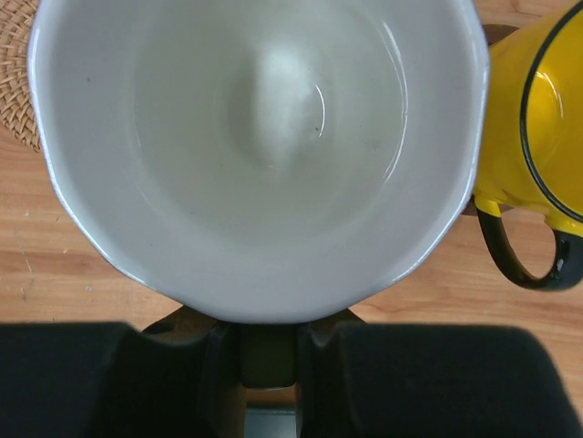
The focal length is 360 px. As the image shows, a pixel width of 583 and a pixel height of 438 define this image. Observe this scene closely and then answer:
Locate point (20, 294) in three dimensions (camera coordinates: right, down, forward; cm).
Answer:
(-16.5, 4.8, 21.6)

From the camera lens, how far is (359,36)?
3.45 inches

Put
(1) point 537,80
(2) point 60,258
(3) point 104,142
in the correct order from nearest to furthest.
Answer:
1. (3) point 104,142
2. (1) point 537,80
3. (2) point 60,258

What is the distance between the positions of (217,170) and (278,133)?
2.2cm

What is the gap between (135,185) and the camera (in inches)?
3.06

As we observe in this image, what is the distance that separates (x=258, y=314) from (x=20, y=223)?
0.204 m

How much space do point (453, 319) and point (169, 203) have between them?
0.221m

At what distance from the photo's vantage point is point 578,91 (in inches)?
7.22

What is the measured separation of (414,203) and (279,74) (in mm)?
53

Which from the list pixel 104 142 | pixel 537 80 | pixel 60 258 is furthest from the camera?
pixel 60 258

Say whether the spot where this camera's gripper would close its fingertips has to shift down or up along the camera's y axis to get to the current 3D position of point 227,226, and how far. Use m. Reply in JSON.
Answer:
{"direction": "up", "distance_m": 0.017}

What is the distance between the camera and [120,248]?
70mm

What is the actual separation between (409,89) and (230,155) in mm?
50

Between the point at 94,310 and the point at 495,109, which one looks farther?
the point at 94,310

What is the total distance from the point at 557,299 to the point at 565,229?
0.136 m

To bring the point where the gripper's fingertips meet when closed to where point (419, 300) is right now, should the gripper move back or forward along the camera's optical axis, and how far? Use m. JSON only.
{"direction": "forward", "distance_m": 0.085}

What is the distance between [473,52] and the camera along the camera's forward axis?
72 millimetres

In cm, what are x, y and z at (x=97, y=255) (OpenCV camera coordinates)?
(-11.7, 2.3, 21.5)

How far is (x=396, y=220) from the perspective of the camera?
8.0cm

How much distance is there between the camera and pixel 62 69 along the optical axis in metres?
0.065

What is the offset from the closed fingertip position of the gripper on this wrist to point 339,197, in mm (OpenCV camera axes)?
(19, -24, -59)

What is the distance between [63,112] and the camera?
0.067m

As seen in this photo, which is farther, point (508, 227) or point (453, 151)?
point (508, 227)

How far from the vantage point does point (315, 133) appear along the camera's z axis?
0.103 metres

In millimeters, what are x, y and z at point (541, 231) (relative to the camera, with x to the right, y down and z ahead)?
(166, 10, 231)

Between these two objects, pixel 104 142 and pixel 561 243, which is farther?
pixel 561 243

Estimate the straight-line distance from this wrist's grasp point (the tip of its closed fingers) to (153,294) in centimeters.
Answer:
11.1
